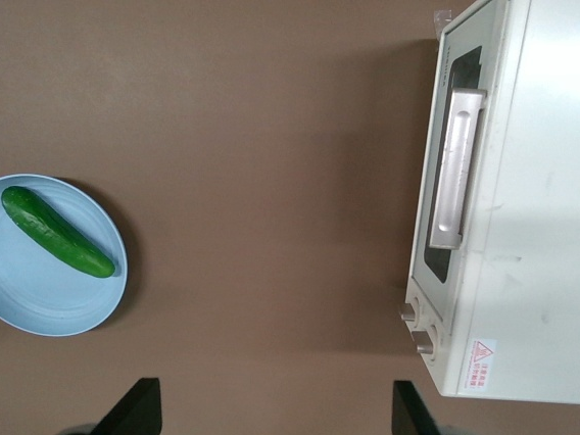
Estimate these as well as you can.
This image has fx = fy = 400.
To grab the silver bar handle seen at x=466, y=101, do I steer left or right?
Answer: For the silver bar handle seen at x=466, y=101, it's right.
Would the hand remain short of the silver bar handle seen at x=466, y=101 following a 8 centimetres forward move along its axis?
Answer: yes
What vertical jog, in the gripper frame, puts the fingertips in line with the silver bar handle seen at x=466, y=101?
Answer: The TCP, moving up or down in the gripper frame to center on the silver bar handle seen at x=466, y=101, needs to go 14.7 centimetres up.
